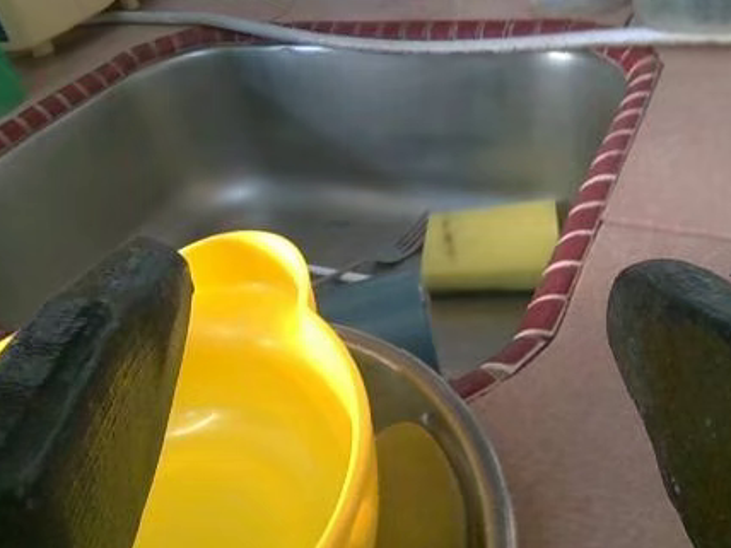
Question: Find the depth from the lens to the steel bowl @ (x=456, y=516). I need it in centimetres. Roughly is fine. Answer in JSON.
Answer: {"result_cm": 16}

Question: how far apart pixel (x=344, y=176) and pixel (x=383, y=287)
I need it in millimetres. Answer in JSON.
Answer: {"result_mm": 200}

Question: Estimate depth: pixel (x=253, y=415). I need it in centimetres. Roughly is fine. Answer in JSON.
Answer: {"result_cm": 18}

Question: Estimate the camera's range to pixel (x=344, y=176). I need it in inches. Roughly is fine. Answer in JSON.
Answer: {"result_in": 22}

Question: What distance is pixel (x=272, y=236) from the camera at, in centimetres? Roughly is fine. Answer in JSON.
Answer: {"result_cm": 19}

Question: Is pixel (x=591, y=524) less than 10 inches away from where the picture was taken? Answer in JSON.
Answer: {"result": true}

